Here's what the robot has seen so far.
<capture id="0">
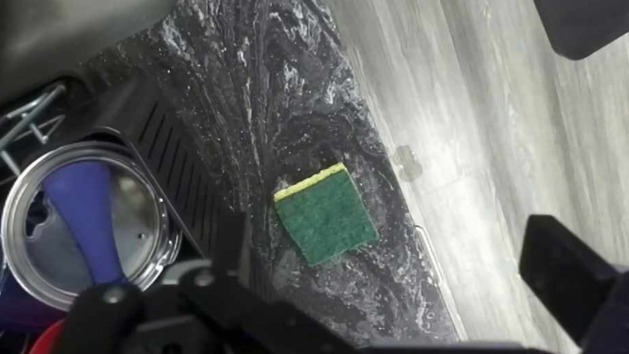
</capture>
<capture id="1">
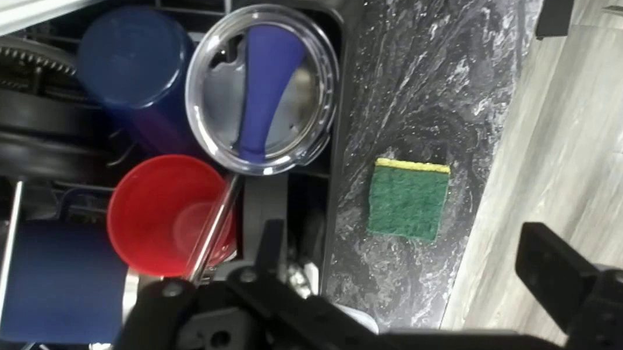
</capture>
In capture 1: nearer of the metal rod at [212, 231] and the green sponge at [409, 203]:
The metal rod.
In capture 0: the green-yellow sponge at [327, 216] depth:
45.9 cm.
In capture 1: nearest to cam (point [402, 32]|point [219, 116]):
Point [219, 116].
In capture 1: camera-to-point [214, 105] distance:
22.3 cm.
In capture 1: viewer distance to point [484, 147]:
38.8 cm.
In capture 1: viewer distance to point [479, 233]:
145.4 cm.
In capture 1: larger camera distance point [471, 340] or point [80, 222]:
Point [80, 222].
